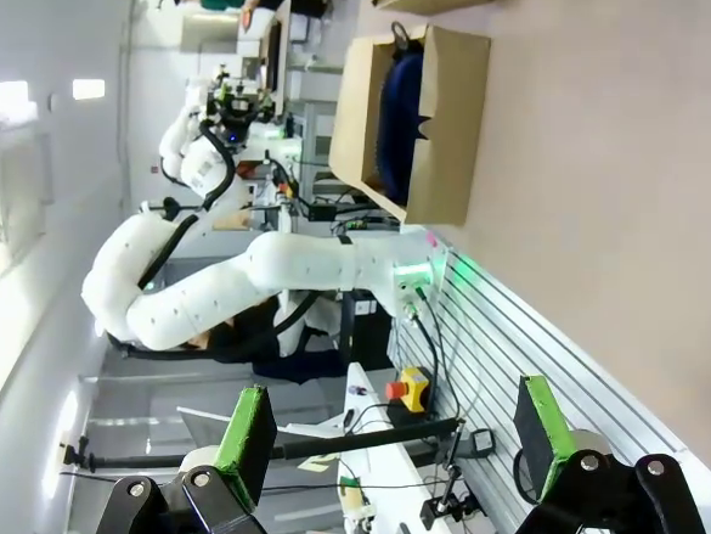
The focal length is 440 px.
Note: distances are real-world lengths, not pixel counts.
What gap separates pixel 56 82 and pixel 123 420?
2.95 m

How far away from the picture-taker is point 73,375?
3.24 meters

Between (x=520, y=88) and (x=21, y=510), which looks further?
(x=21, y=510)

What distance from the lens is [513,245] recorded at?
46.7cm

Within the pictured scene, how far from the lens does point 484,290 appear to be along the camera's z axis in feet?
2.51

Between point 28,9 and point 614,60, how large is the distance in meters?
3.42

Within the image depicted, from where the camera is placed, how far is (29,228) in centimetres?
253.0

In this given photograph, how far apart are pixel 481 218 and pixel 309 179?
1.94 meters

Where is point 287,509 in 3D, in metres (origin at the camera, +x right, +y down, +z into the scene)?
(-0.497, 1.723, 2.821)

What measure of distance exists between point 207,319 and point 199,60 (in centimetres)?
480.8

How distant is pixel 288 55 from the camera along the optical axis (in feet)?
6.78

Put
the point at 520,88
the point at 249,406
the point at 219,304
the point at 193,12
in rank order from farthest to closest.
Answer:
the point at 193,12 → the point at 219,304 → the point at 520,88 → the point at 249,406

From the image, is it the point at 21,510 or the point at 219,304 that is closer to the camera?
the point at 219,304

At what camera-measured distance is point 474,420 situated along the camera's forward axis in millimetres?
787

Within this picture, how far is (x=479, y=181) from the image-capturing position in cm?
52.7

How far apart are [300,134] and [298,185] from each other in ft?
0.93

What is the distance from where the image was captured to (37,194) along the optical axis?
2.63 metres

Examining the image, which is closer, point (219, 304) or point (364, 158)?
point (364, 158)

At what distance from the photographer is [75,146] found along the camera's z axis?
335.6cm

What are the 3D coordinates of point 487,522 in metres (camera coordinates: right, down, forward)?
(0.252, 0.487, 0.724)

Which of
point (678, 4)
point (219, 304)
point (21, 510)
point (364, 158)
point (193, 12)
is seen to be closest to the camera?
point (678, 4)

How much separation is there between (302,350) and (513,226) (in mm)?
2684

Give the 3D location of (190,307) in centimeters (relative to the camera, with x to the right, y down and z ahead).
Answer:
(-31.2, 7.4, 79.6)
